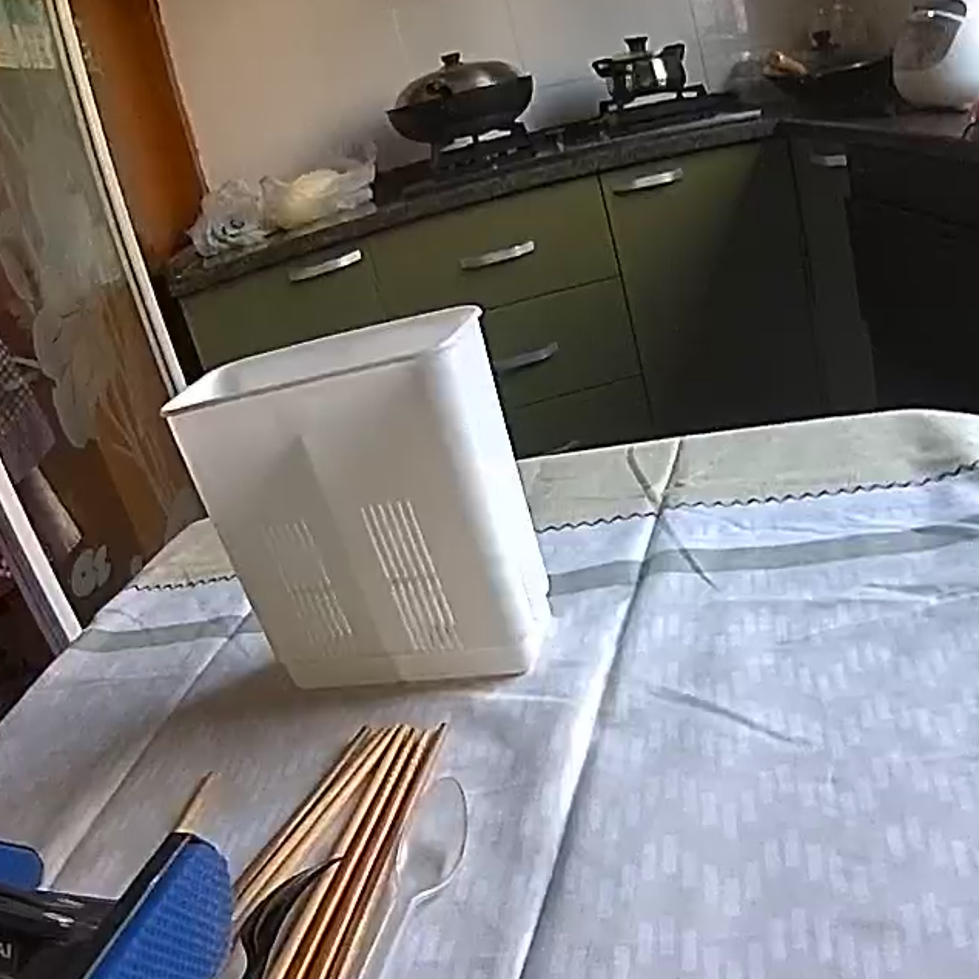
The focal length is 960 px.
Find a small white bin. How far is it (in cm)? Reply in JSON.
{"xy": [350, 463], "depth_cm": 38.0}
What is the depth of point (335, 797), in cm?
38.1
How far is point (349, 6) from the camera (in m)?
1.924
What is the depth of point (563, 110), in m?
2.129
